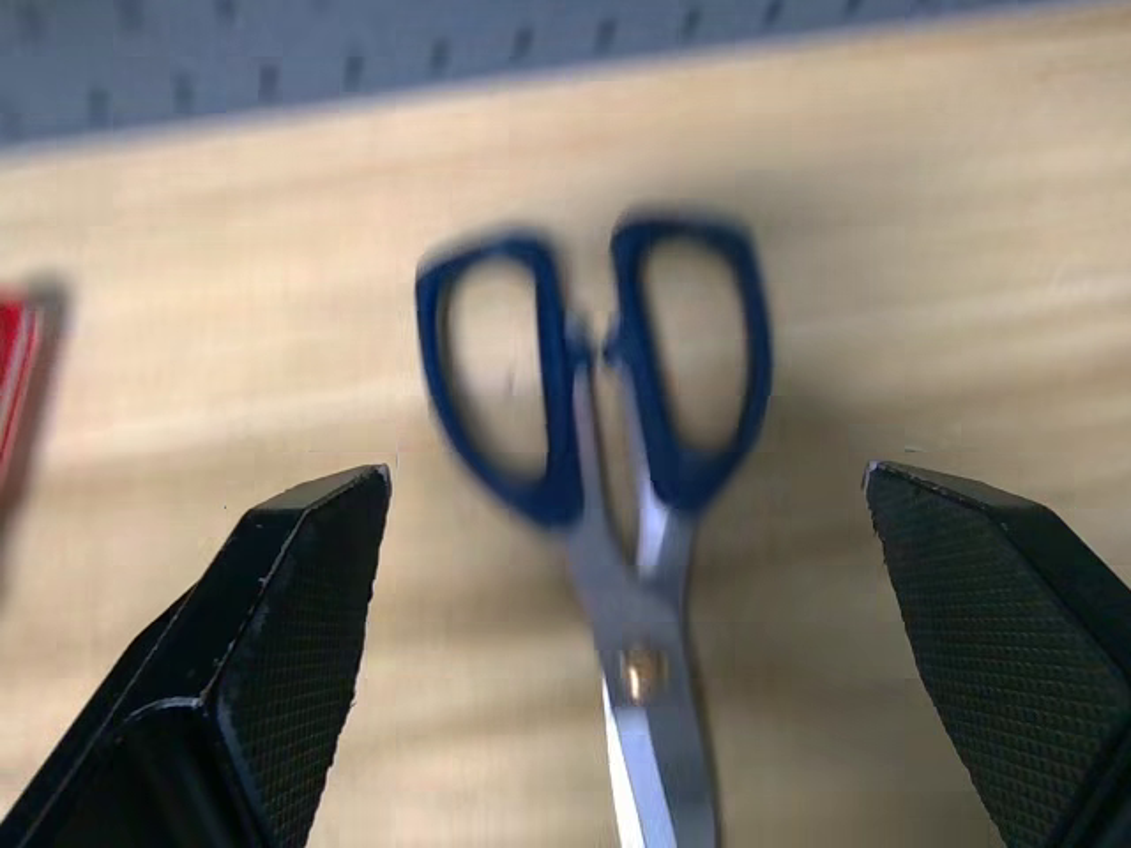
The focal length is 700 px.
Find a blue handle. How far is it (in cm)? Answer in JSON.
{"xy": [690, 476], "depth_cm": 16.2}
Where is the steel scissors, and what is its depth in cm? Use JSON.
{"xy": [633, 605], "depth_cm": 15.5}
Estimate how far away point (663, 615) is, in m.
0.153
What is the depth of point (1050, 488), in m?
0.166
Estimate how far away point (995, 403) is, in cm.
17.5
